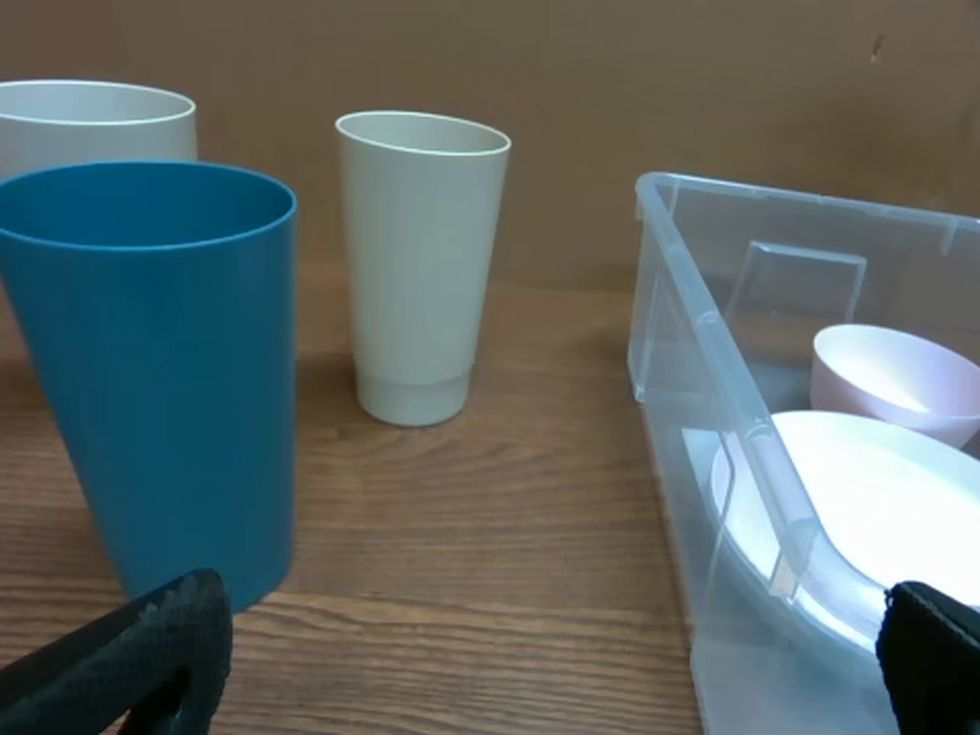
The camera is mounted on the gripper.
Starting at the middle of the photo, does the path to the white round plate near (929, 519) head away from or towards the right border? towards
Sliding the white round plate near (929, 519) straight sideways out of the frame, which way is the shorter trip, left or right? right
